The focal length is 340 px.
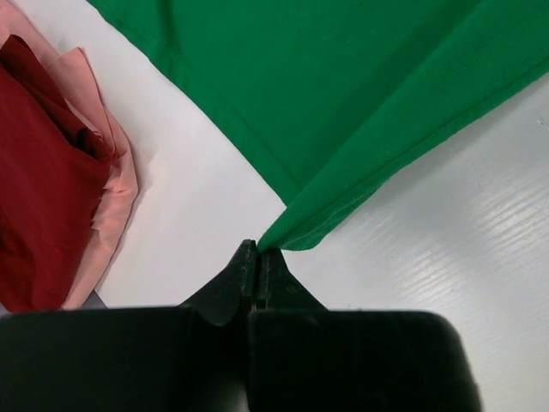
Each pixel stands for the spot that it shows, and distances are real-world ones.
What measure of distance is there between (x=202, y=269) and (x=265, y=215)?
9.2cm

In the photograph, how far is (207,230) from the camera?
0.984ft

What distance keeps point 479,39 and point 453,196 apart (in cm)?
8.5

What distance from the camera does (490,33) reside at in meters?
0.16

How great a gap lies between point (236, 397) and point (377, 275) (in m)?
0.18

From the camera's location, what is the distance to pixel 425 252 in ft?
0.72

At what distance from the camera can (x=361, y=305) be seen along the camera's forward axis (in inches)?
9.78

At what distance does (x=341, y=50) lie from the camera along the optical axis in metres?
0.21

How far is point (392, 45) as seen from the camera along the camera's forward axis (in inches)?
7.65

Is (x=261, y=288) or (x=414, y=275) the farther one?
(x=414, y=275)

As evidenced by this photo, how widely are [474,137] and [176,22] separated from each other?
230 mm

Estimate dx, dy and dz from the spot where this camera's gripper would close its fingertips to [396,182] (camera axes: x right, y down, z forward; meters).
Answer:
(0.083, -0.035, 0.066)

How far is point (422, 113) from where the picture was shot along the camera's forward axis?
0.18 m

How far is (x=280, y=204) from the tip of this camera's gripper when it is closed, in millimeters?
113

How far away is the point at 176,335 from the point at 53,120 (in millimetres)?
305

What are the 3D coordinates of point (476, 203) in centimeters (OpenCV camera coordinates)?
(11.8, -0.4, 19.8)

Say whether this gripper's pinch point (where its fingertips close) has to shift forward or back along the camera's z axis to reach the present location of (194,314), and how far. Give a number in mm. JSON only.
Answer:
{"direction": "back", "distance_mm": 109}

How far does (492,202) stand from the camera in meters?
0.19

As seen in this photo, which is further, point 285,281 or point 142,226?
point 142,226

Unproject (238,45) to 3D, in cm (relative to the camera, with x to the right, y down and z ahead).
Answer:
(-2.8, -11.9, 24.1)

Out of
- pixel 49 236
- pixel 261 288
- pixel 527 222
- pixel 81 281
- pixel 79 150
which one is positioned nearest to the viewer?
pixel 261 288

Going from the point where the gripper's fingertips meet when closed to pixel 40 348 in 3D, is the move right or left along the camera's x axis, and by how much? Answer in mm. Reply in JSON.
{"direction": "left", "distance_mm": 17}

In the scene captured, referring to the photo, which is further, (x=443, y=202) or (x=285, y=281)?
(x=443, y=202)

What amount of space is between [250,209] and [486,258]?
0.17 metres

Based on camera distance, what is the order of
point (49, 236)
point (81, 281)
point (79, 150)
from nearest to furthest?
1. point (79, 150)
2. point (49, 236)
3. point (81, 281)

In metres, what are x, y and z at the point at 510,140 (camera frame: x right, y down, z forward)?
(0.128, -0.039, 0.182)

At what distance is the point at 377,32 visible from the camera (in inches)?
7.73
